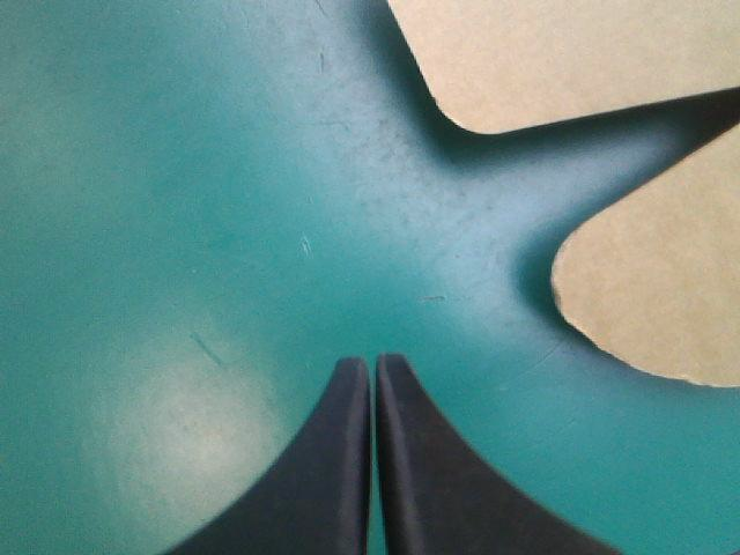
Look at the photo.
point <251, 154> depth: 21.7 centimeters
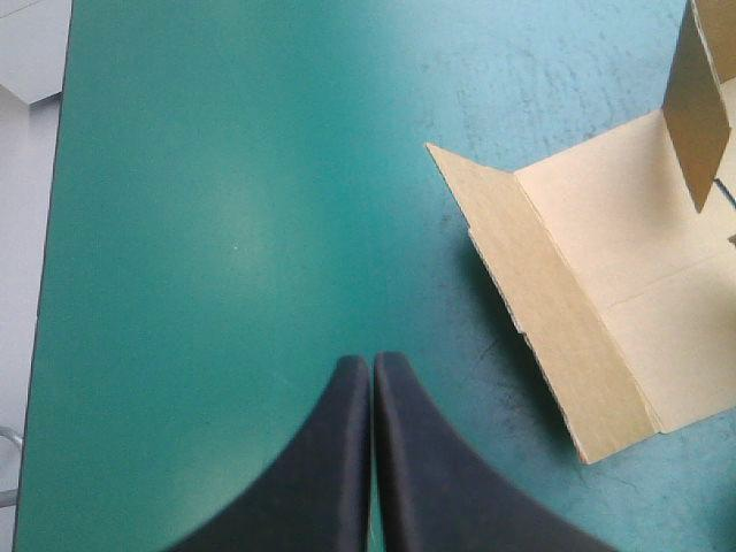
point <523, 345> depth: 34.2 centimeters
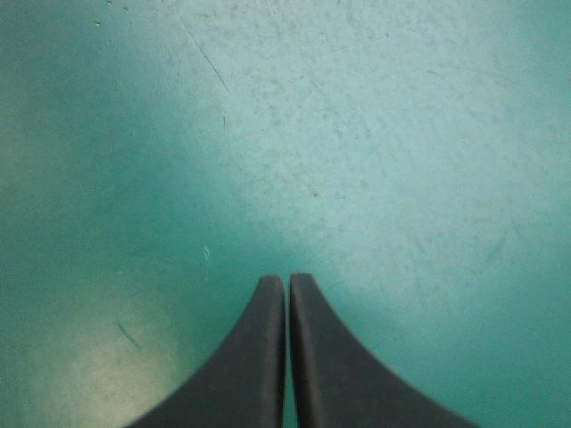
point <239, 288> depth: 22.0 centimeters
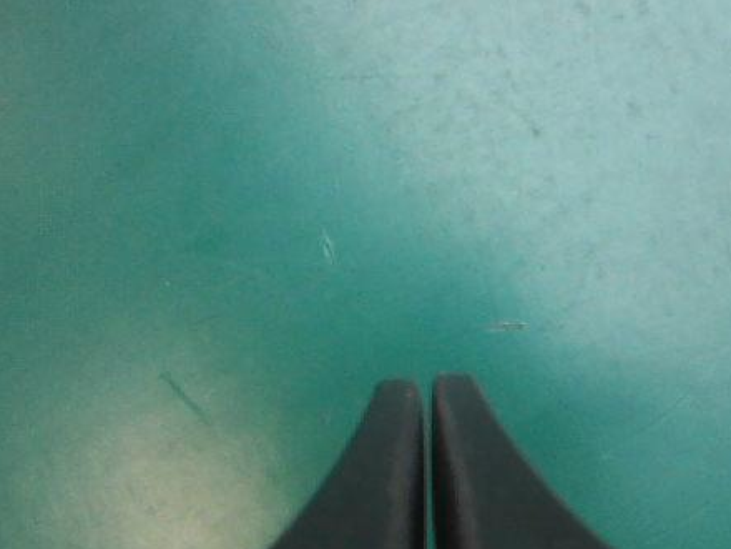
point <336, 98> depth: 21.8 centimeters
